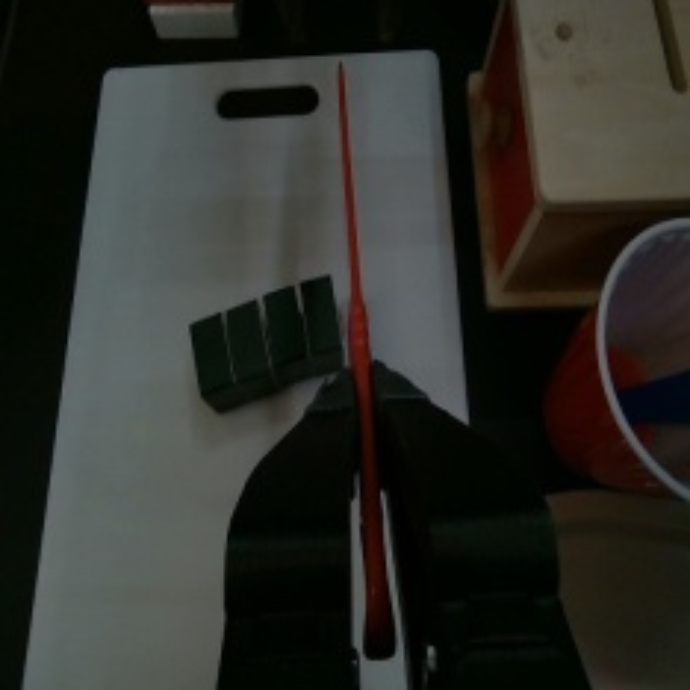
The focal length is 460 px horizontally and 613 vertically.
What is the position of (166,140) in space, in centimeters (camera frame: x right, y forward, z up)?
(-14.2, 36.4, 12.3)

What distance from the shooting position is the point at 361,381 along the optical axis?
124mm

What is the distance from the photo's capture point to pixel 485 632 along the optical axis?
6.9 cm

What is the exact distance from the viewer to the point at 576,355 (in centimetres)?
23.1

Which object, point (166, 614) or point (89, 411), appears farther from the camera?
point (89, 411)

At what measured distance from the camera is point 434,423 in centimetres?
9.9

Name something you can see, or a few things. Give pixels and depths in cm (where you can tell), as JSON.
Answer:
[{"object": "blade", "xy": [355, 258]}, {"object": "sushi", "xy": [269, 349], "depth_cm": 27.7}]

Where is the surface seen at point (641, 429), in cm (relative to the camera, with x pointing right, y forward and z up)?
(16.7, 25.9, -3.5)

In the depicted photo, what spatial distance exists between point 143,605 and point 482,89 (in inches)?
13.77

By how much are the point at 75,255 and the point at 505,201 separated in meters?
0.308

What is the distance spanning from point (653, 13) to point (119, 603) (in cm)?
38.8

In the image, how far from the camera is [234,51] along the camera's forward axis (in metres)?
0.385

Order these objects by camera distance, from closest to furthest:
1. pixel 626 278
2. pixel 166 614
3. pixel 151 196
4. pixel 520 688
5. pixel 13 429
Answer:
pixel 520 688 → pixel 626 278 → pixel 166 614 → pixel 13 429 → pixel 151 196

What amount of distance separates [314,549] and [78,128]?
0.398 m

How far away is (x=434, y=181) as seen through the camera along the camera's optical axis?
1.140 feet

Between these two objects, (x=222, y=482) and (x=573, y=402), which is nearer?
(x=573, y=402)

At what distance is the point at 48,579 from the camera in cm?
28.1

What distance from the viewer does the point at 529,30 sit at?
238mm
